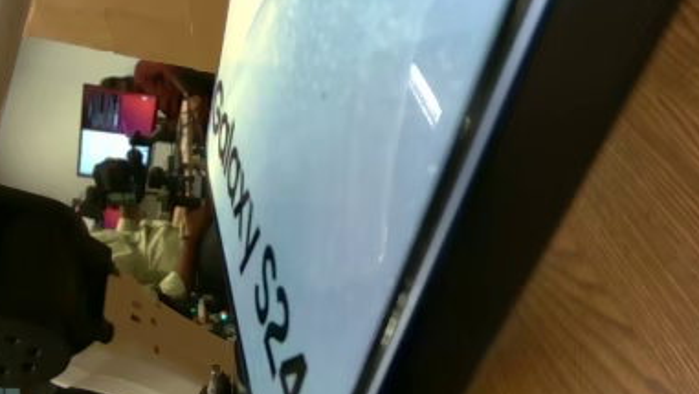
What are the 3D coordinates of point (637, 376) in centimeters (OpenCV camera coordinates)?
(16.6, 10.5, 36.7)

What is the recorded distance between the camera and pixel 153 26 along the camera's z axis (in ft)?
2.584

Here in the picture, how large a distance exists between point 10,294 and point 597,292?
35.0 cm

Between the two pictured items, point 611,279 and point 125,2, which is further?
point 125,2

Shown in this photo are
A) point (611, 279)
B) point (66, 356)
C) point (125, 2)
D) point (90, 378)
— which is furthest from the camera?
point (125, 2)

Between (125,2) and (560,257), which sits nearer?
(560,257)

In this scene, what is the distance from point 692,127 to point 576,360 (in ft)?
0.530

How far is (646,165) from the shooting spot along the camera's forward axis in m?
0.383

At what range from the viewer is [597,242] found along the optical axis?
0.410m

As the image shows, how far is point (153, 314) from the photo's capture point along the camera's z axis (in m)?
0.364

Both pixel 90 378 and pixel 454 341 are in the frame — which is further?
pixel 90 378

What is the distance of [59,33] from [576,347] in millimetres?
712

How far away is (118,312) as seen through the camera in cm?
33.7

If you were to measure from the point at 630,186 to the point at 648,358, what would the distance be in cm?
10.4

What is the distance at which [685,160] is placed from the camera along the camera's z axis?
0.361 metres

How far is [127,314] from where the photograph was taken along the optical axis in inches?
13.48

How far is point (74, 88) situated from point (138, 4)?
2.868 meters

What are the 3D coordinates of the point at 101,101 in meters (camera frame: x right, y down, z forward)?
(-1.390, -0.537, 3.200)

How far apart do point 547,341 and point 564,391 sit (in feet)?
0.116

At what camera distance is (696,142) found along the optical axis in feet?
1.166

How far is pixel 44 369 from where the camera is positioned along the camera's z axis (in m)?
0.305

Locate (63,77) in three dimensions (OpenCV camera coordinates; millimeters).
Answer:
(-1645, -688, 3249)

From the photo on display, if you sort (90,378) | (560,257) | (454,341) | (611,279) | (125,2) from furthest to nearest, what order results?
(125,2) → (560,257) → (611,279) → (90,378) → (454,341)
